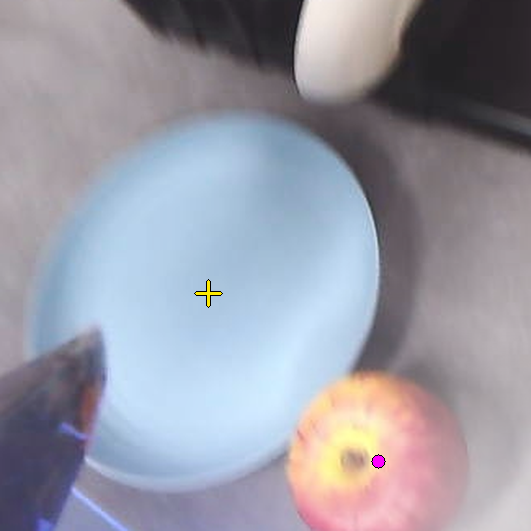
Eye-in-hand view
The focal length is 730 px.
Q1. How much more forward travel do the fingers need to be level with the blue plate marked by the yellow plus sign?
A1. 24.4 cm ahead.

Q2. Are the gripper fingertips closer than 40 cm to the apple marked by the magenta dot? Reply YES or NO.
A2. YES

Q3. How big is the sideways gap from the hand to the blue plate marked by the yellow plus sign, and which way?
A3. Roughly 7.7 cm left for the blue plate marked by the yellow plus sign.

